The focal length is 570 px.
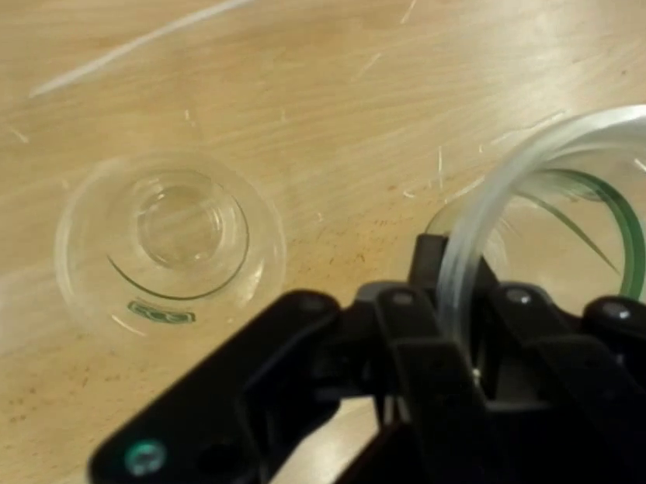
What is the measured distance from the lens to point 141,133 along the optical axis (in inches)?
13.37

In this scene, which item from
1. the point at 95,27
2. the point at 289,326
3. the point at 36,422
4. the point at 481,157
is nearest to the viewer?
the point at 289,326

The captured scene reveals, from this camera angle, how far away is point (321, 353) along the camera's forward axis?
11.3 centimetres

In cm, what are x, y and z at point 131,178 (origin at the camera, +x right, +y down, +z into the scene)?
(-11.2, -3.8, 34.2)

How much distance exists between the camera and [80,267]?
0.343m

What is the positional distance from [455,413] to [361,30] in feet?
1.047

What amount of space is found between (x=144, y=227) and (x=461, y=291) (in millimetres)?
253

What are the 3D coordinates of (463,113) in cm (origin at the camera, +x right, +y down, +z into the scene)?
(9.4, -8.6, 38.1)

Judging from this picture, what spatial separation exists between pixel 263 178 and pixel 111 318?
125 mm

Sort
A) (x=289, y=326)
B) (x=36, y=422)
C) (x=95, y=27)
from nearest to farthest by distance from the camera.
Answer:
(x=289, y=326) < (x=95, y=27) < (x=36, y=422)

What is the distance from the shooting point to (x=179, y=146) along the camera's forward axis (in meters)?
0.345

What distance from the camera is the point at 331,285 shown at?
0.379 m

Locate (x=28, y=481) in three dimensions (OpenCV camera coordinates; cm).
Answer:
(-18.0, 14.7, 35.4)

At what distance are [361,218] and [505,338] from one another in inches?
10.38

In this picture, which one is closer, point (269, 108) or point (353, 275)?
point (269, 108)

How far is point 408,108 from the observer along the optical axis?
373mm

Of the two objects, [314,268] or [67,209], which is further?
[314,268]

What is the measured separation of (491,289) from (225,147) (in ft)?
0.819

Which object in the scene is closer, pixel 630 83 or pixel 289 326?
pixel 289 326

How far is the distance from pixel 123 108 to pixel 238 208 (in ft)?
0.285

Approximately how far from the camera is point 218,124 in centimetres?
34.8

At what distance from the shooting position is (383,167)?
0.374 m

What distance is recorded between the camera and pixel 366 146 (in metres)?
0.370
